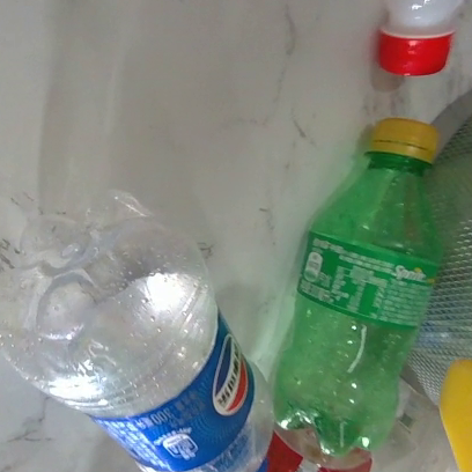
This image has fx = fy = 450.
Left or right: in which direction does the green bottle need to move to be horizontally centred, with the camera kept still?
left
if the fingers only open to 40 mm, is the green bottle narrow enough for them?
nope
